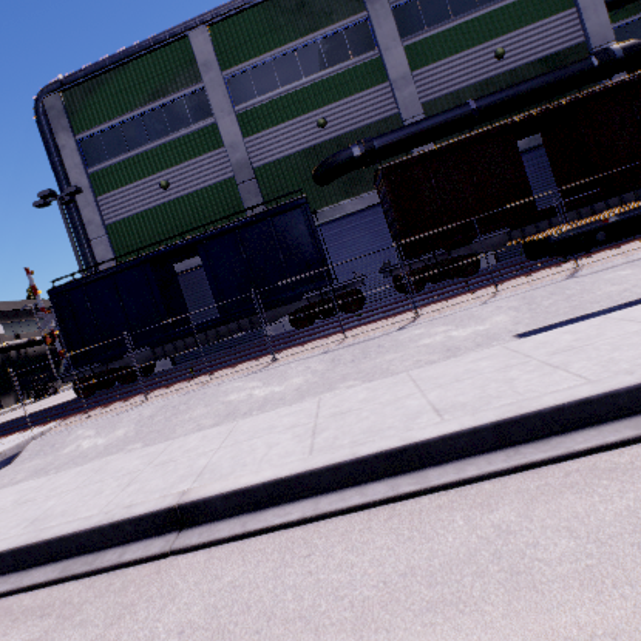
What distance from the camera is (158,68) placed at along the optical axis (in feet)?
76.0

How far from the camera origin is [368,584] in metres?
2.95

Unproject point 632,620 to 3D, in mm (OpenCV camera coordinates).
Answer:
(1284, 1256, 2260)

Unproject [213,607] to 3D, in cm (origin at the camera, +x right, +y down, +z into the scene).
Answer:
(-70, 184, 310)

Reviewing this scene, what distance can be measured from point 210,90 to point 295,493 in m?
23.0

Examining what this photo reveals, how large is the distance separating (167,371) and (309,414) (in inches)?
656

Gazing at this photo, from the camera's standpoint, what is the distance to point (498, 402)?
4682 mm

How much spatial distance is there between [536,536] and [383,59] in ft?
77.4

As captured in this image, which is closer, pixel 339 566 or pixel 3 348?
pixel 339 566

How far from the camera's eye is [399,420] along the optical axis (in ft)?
16.3

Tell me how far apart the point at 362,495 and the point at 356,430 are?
1.11 meters

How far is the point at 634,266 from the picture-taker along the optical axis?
40.8 ft

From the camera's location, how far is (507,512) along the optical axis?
334 centimetres

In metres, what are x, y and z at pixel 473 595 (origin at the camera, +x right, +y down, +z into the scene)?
(0.76, 1.40, 2.64)

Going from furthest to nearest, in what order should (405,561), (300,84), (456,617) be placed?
(300,84), (405,561), (456,617)

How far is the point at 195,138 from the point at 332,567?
23.5 m

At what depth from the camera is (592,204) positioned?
1810 centimetres

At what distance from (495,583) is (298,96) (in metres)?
23.6

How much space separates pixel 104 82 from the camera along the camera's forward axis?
23271 millimetres

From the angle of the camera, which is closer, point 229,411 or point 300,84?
point 229,411

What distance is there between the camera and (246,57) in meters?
23.0

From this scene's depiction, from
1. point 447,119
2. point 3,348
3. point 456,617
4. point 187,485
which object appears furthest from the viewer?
point 3,348

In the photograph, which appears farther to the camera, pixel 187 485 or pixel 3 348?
pixel 3 348
